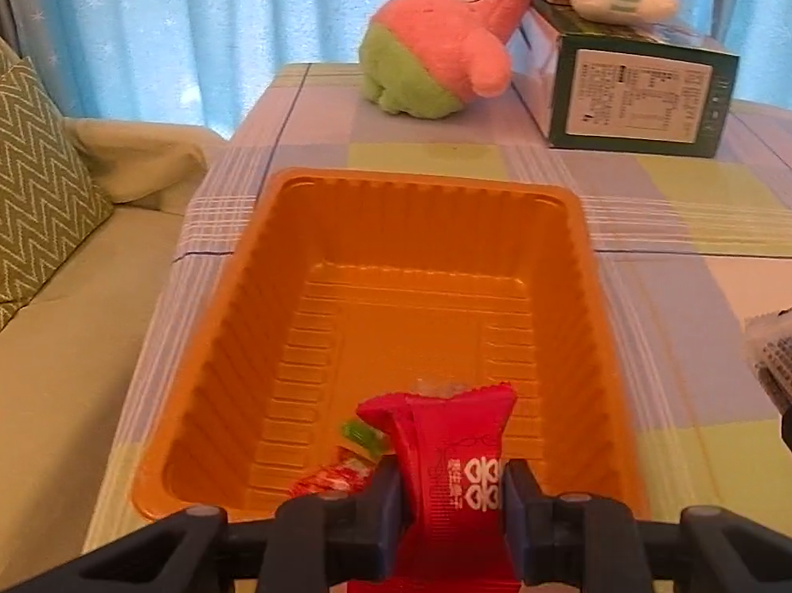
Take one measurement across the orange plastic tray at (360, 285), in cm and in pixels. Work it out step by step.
True size ≈ 21.6 cm
Opposite edges: (188, 346), (610, 337)
Apparent size = √((610 − 188)² + (346 − 337)²) = 422 px
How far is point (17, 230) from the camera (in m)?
0.81
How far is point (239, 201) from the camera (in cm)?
48.1
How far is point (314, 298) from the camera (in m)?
0.40
